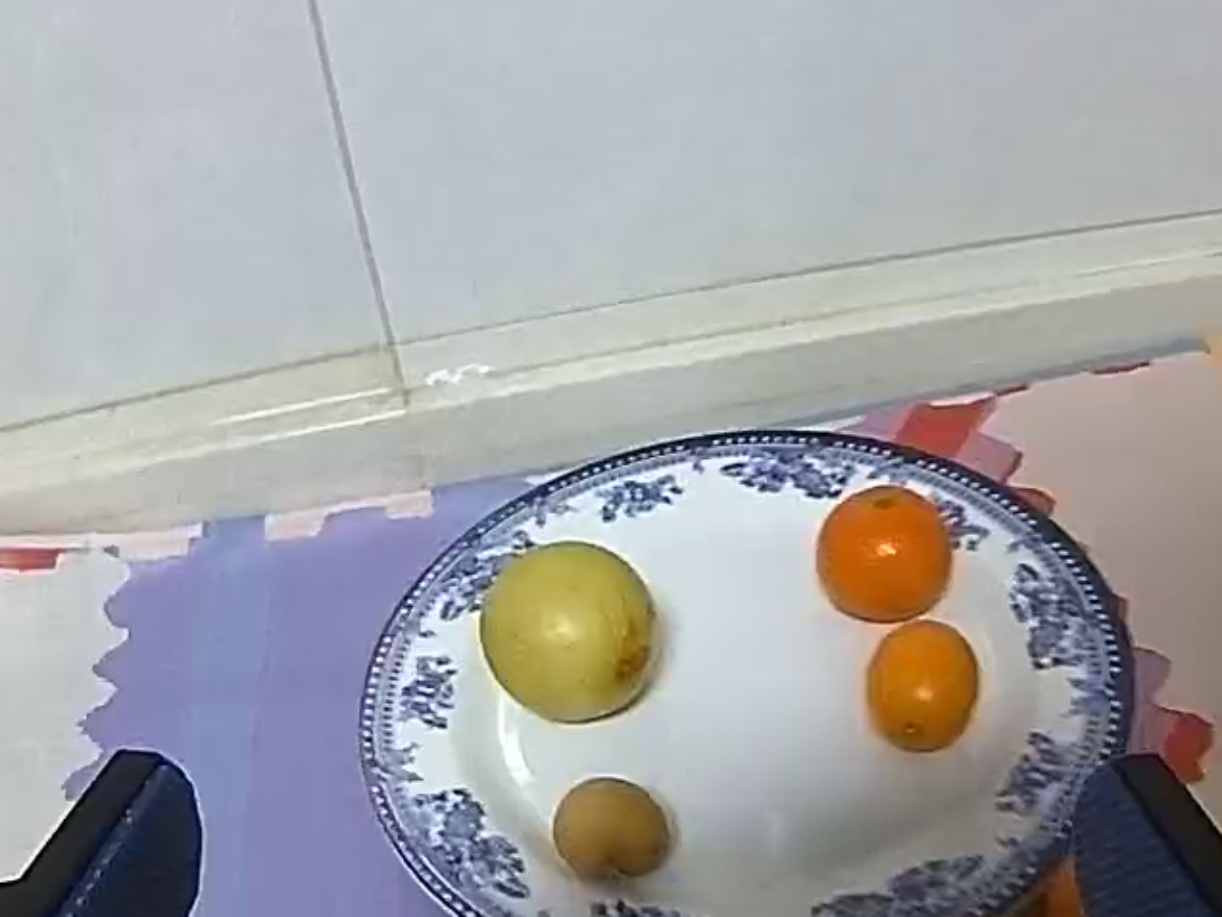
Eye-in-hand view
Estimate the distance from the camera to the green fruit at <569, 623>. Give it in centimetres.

Approx. 30.8 cm.

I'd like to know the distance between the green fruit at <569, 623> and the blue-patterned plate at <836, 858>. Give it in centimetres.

Approx. 9.2 cm.

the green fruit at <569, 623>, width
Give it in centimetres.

Approx. 4.7 cm.

